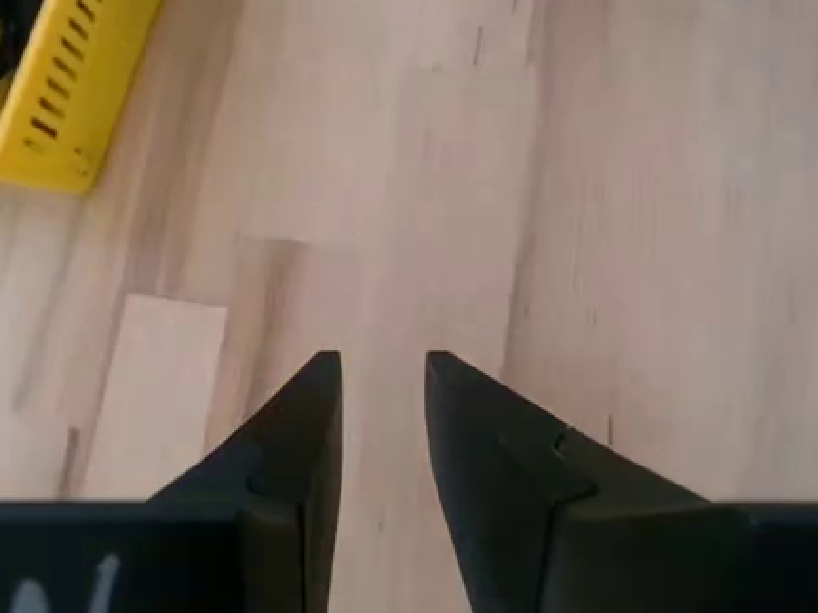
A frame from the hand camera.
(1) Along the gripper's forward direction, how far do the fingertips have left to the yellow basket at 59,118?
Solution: 11.6 centimeters
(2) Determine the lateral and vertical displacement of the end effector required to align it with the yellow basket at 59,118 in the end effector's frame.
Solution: Left: 10.2 centimeters, then up: 3.5 centimeters
